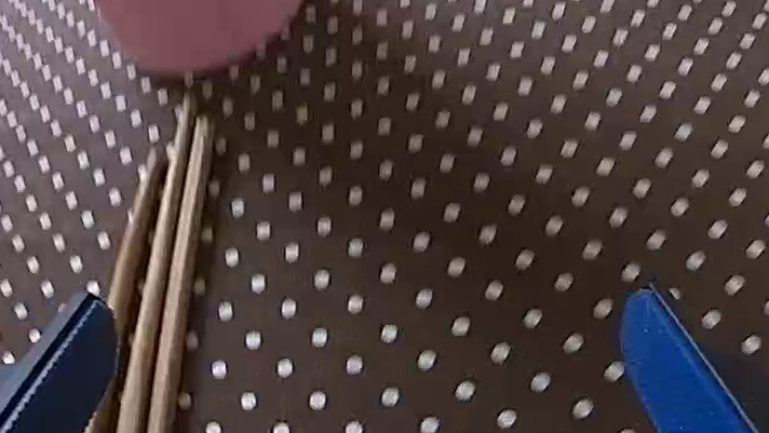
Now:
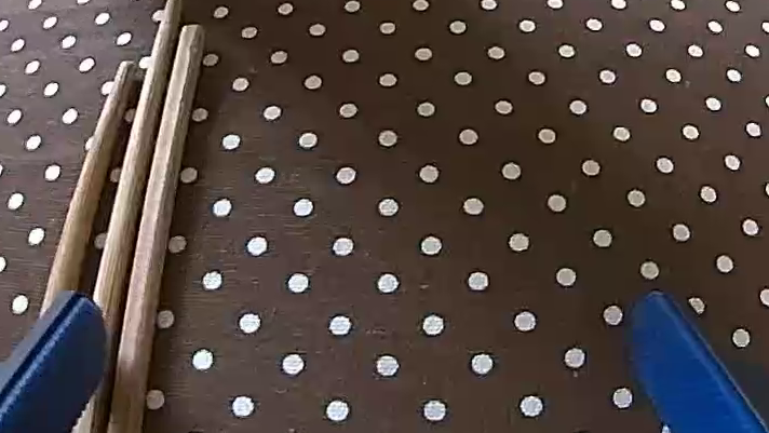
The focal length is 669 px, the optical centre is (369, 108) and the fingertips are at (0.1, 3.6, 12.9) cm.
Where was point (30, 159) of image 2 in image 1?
[86, 232]
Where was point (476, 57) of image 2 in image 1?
[458, 139]
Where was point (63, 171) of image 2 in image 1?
[111, 239]
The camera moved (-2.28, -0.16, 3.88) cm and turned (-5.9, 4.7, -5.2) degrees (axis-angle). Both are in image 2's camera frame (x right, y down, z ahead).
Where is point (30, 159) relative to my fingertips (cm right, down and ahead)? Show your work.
In image 1: (86, 232)
Lens distortion: too large to triangulate
Depth by eye ≈ 14.7 cm
Right of the camera ≈ -8.2 cm
Down from the camera ≈ 1.2 cm
From the fingertips = (right, down, depth) - fingertips = (-8.2, 1.2, 14.7) - (0.1, 3.6, 12.9) = (-8.3, -2.4, 1.8) cm
Between the fingers? no
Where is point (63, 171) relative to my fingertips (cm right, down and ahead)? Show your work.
In image 1: (111, 239)
Lens distortion: too large to triangulate
Depth by eye ≈ 14.5 cm
Right of the camera ≈ -7.2 cm
Down from the camera ≈ 1.5 cm
From the fingertips = (right, down, depth) - fingertips = (-7.2, 1.5, 14.5) - (0.1, 3.6, 12.9) = (-7.3, -2.1, 1.6) cm
Between the fingers? no
